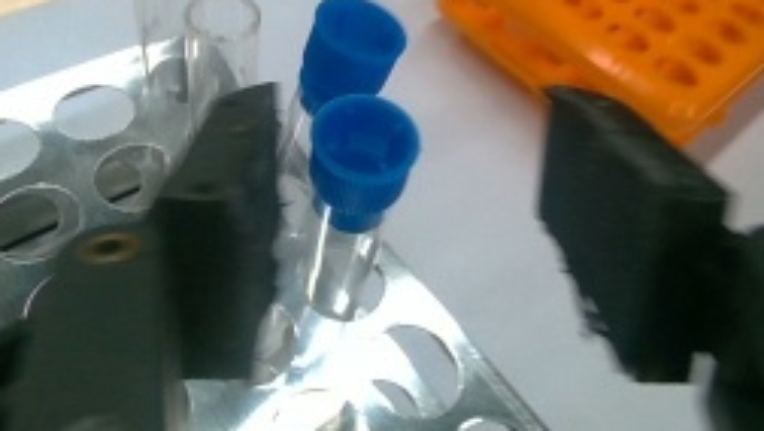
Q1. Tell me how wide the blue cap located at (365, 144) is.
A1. 1.3 centimeters.

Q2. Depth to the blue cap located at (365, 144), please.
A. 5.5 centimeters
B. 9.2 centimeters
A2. B

